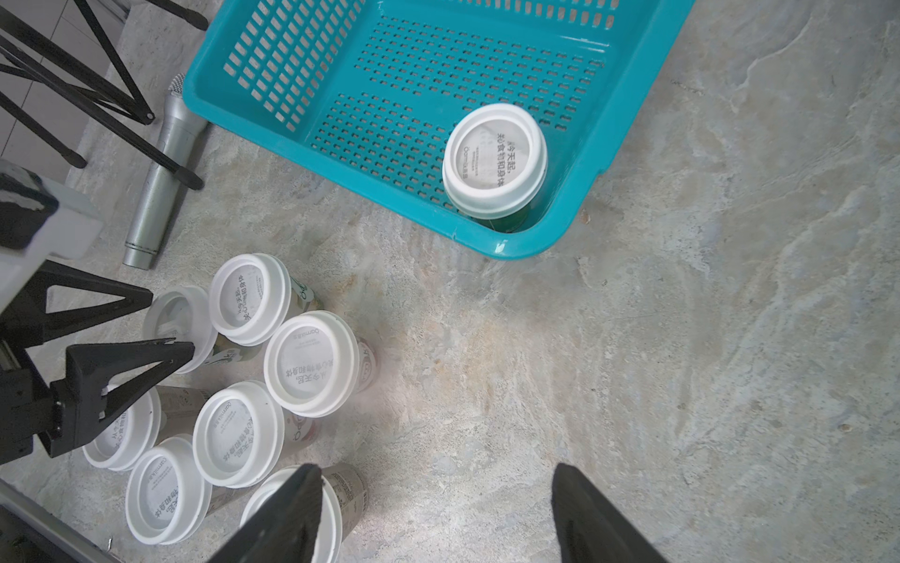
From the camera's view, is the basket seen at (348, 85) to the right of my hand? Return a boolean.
false
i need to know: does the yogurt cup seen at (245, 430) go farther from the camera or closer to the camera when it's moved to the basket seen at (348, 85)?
farther
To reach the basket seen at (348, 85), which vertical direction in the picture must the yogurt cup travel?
up
